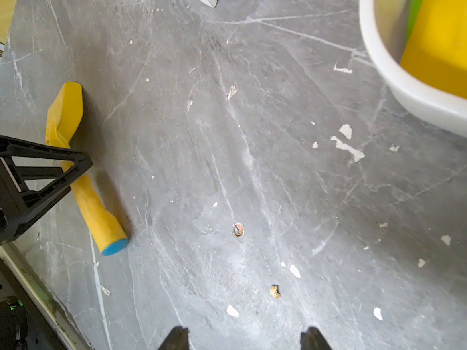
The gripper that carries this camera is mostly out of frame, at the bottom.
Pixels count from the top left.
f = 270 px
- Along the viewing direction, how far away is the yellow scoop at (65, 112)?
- 11in
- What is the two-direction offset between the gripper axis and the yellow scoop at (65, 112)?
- Left 7in / up 1in
